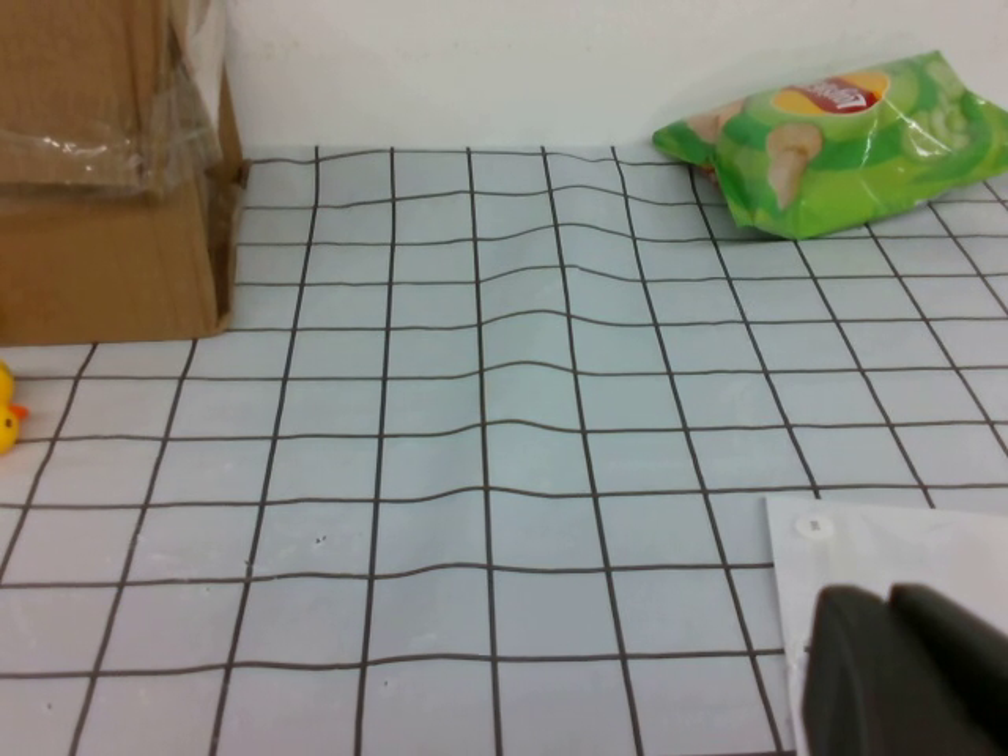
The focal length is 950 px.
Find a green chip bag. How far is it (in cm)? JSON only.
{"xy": [827, 156], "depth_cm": 57.1}
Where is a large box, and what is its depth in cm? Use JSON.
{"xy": [117, 240], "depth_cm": 45.3}
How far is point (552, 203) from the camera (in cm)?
62.0
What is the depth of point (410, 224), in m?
0.601
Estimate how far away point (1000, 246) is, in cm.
61.1
